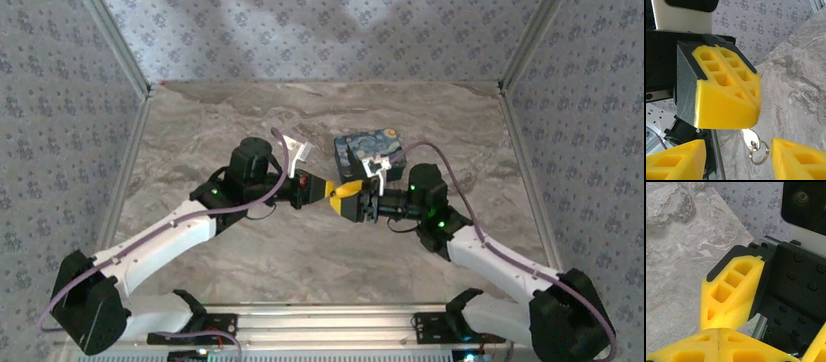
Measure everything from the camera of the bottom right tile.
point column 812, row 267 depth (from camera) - 0.141 m
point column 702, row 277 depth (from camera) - 0.432 m
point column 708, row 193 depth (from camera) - 0.588 m
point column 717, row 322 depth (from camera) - 0.115 m
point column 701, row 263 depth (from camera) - 0.447 m
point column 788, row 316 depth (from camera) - 0.165 m
